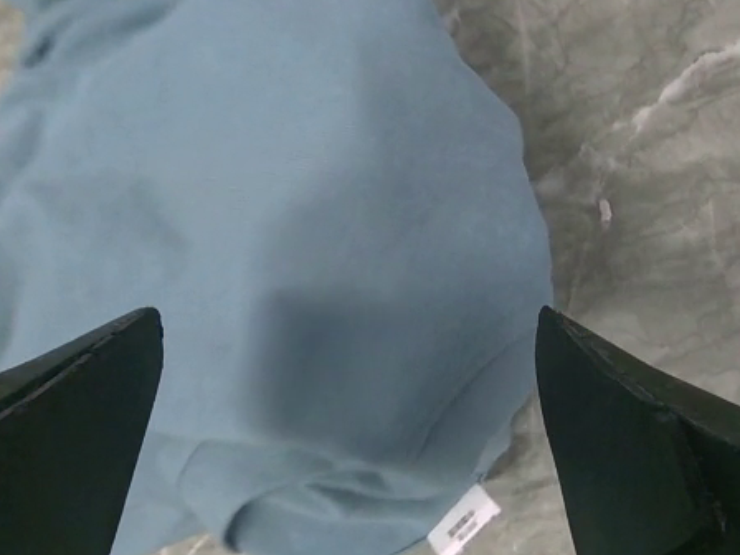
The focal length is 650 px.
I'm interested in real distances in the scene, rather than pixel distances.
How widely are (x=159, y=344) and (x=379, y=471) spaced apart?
0.221ft

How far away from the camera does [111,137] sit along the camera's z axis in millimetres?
220

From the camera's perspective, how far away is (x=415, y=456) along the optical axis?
6.84 inches

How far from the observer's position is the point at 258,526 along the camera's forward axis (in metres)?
0.21

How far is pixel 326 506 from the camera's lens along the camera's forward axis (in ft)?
0.64

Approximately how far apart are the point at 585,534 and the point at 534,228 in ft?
0.27

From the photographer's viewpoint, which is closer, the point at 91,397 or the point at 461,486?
the point at 91,397

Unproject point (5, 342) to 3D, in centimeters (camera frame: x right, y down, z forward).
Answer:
(-14.7, 2.6, 26.2)

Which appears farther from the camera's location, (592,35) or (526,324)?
(592,35)

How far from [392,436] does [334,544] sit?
6.3 centimetres

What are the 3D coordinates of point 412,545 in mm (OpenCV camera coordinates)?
(14, 88, 216)

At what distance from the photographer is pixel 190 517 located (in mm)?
274

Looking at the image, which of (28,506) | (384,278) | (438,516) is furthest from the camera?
(438,516)

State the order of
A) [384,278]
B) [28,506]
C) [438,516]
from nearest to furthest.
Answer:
[28,506], [384,278], [438,516]

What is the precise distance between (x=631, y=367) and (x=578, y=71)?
0.440 ft

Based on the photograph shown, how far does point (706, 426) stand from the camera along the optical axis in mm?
81

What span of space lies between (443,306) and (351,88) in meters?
0.07

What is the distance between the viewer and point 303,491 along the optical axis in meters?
0.19

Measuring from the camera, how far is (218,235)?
0.19 meters

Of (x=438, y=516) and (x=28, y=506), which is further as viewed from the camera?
(x=438, y=516)

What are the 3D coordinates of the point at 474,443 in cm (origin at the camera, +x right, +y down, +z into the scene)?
(2.9, 4.5, 18.0)

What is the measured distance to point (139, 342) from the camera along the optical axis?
0.14 metres
